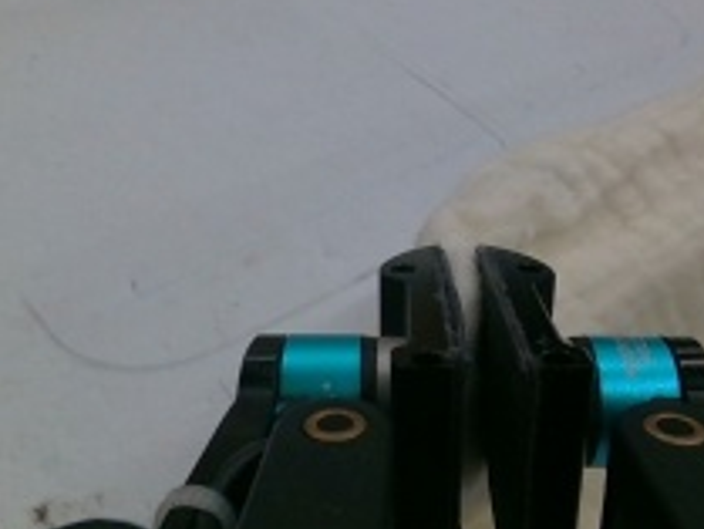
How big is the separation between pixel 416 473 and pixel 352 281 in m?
0.109

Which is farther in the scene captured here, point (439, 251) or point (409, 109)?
point (409, 109)

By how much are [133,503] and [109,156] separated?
0.109 meters

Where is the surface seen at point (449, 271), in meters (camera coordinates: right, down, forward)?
(0.014, 0.001, 0.102)

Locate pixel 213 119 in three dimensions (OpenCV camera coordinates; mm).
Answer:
(-43, -45, 231)

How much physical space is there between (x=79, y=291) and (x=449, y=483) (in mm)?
126

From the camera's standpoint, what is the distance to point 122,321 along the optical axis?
172 mm

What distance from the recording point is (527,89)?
257 mm

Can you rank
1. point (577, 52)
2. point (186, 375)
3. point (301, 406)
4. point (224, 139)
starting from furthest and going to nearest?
point (577, 52) → point (224, 139) → point (186, 375) → point (301, 406)

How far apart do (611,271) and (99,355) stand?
0.363 feet

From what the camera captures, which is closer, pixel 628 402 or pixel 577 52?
pixel 628 402

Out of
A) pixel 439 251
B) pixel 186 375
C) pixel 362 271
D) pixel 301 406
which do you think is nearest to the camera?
pixel 301 406

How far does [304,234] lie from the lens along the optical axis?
0.645 feet

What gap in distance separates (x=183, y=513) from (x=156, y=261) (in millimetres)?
128

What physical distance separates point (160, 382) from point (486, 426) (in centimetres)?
9.1

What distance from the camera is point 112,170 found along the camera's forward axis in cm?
21.0

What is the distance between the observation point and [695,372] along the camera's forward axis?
79 mm

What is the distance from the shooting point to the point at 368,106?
242 mm

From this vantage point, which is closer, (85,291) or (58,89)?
(85,291)

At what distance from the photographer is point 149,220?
0.644 feet

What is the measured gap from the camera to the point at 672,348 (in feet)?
0.267

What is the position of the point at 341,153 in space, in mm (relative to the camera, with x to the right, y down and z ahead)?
(-3, -34, 222)

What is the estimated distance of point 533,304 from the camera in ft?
0.294
